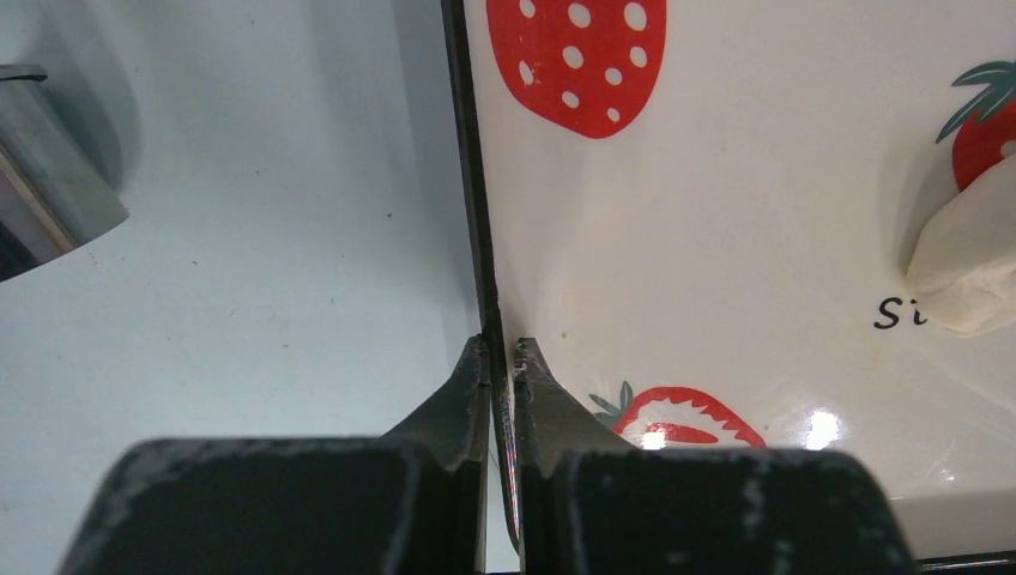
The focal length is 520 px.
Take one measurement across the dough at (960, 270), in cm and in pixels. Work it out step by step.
Real size ~ 4.2 cm
Edge pixels: (960, 193), (960, 336)
Size in pixels = 336 - 193 = 143 px
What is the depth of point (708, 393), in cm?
17.0
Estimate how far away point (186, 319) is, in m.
0.156
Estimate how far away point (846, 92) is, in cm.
13.3
